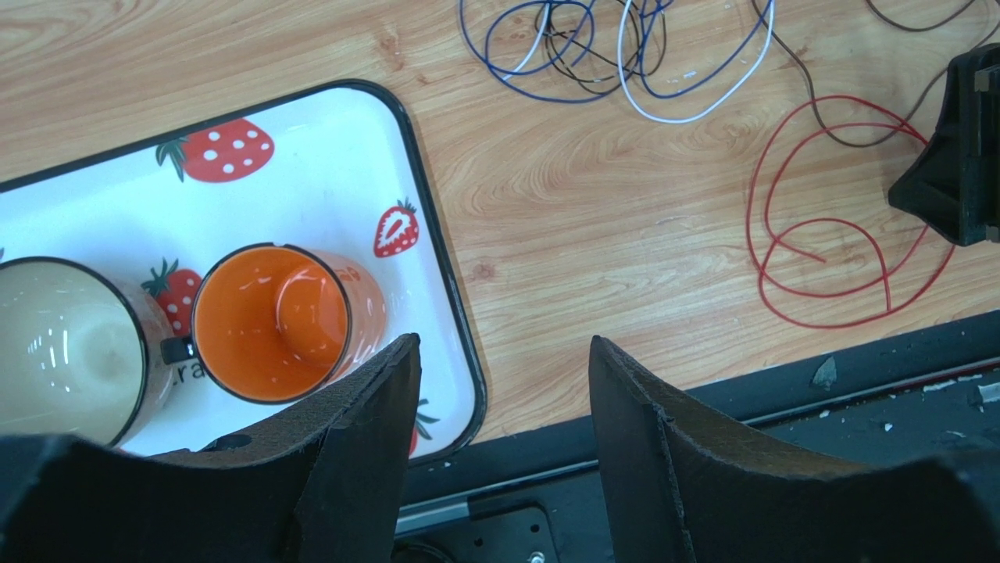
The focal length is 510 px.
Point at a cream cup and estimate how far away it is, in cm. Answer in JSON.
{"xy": [64, 353], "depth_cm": 34.1}
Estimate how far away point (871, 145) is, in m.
0.346
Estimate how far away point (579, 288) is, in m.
0.354
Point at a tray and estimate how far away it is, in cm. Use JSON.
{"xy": [316, 176], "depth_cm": 35.5}
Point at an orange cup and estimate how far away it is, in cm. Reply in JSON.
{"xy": [273, 322], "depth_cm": 34.4}
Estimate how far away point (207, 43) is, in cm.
36.1
